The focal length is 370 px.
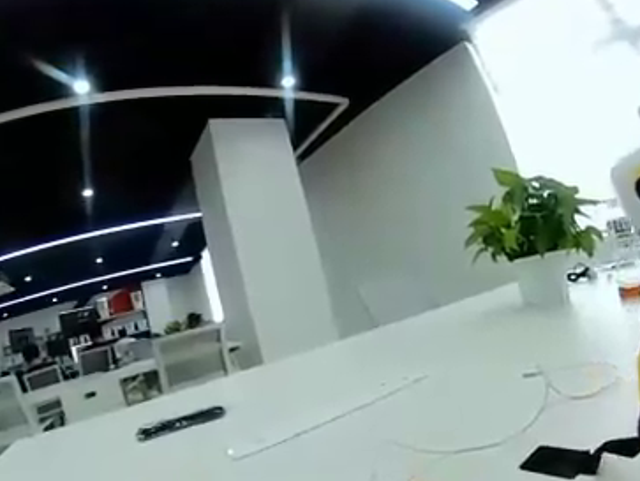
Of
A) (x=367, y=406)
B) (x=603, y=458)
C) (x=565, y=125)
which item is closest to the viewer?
(x=603, y=458)

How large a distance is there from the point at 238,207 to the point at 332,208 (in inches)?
47.41

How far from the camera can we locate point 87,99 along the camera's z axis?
6.897 ft

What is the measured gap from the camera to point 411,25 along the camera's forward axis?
2.39m

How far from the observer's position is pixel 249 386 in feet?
2.22

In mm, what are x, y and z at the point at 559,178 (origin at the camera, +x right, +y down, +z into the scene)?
(1456, -459, 1938)

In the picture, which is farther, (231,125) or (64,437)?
(231,125)

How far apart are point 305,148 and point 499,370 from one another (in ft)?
12.15

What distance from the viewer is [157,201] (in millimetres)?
4116

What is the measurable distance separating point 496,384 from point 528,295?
55.0 centimetres

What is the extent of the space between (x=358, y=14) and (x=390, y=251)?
191.5 cm

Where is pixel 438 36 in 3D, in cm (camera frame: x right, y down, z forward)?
(90.1, -165.0, 250.2)

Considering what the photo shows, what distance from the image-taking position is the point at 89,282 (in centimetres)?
445.6

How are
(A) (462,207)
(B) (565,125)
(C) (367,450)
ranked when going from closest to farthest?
(C) (367,450), (B) (565,125), (A) (462,207)

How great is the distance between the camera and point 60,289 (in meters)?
4.25

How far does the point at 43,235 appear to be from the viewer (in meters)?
3.68

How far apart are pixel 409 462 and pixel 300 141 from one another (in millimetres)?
3706

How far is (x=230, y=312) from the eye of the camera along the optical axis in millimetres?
2809

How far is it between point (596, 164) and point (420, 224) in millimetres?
1443

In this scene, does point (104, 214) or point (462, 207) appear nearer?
point (462, 207)

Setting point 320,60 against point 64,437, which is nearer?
point 64,437

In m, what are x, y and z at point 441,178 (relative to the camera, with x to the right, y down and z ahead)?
(0.885, -0.481, 2.628)

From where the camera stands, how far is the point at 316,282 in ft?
9.32
